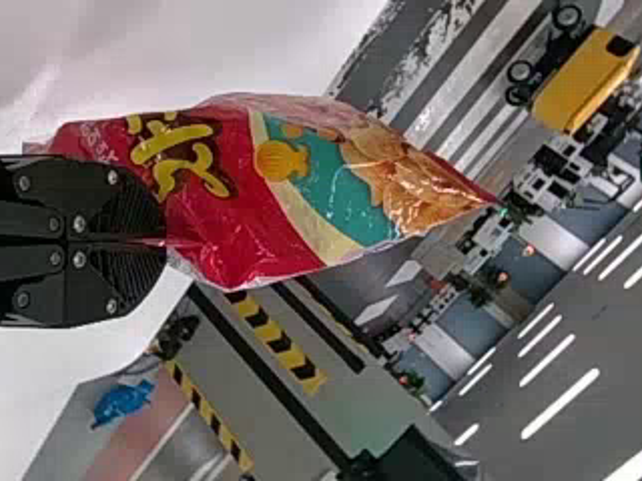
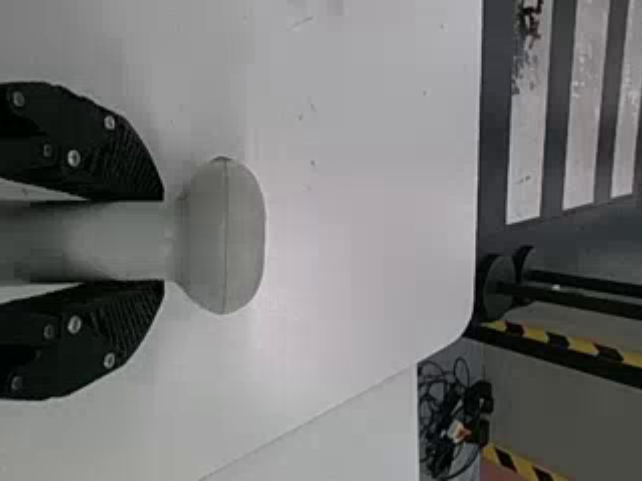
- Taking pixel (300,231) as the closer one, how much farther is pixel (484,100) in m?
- About 1.62 m.
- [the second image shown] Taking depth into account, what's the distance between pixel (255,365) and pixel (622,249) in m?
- About 4.26 m.
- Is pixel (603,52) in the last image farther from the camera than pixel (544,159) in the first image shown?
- No.
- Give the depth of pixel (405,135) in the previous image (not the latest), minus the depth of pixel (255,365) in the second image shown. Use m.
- 2.76 m.
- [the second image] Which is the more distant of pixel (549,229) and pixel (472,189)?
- Pixel (549,229).
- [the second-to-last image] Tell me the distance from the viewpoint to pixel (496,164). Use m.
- About 6.39 m.
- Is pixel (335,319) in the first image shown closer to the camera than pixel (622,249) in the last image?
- Yes.
